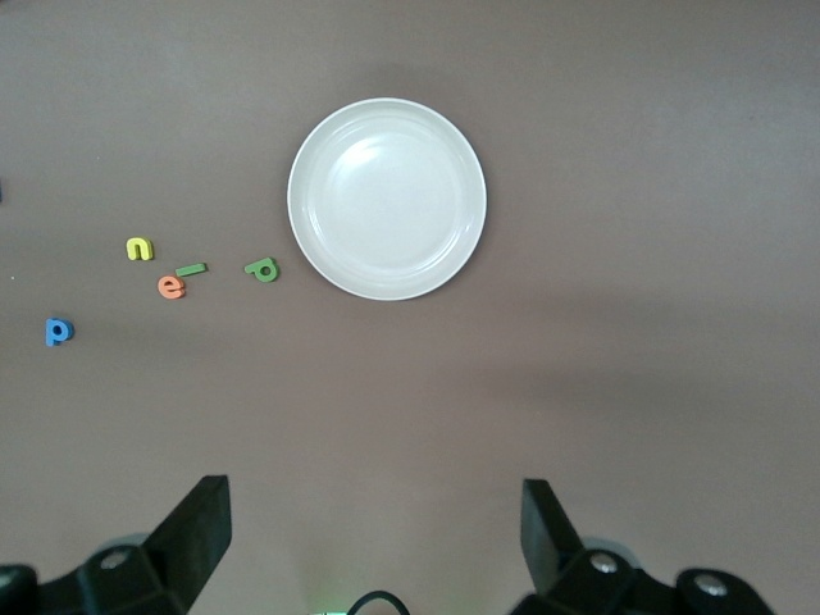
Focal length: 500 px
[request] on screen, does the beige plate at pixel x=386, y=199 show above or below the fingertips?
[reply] above
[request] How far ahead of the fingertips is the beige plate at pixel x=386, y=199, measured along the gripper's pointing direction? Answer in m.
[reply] 0.368 m
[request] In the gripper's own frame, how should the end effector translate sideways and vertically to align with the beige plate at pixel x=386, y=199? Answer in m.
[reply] left by 0.014 m / up by 0.132 m
